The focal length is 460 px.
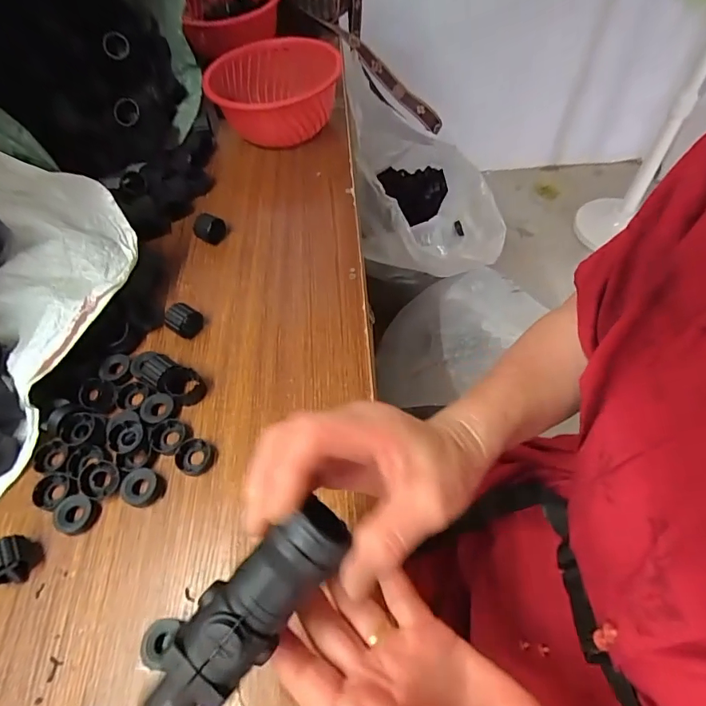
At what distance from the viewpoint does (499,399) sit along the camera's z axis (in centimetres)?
32.2

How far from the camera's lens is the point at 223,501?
14.52 inches

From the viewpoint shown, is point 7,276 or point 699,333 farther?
point 7,276

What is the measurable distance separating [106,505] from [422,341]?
0.552 metres

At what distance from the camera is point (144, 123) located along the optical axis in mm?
584

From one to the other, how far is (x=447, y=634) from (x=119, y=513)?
0.271 meters

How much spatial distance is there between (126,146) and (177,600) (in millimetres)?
542

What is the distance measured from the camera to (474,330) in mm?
687

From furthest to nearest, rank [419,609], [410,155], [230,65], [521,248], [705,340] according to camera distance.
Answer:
[521,248] > [410,155] > [230,65] > [419,609] > [705,340]

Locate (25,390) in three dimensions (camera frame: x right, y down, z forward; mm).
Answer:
(-280, 32, 393)

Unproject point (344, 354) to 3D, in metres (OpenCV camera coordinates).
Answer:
(-0.008, 0.002, 0.442)

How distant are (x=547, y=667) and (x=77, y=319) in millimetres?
480

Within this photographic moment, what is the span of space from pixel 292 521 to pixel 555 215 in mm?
1652

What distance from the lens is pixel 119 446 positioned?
1.277 feet

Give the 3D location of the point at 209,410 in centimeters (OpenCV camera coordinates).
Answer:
(-13.1, 5.3, 42.1)

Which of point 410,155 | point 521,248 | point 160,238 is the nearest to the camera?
point 160,238

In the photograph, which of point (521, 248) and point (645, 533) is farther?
point (521, 248)

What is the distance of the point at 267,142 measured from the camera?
64.8 centimetres

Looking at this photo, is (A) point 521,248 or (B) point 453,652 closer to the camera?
(B) point 453,652

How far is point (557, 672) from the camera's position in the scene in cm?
33.0

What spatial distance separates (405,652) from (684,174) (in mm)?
297

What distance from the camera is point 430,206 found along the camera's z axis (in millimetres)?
1071

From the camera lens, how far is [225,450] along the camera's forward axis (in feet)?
1.302
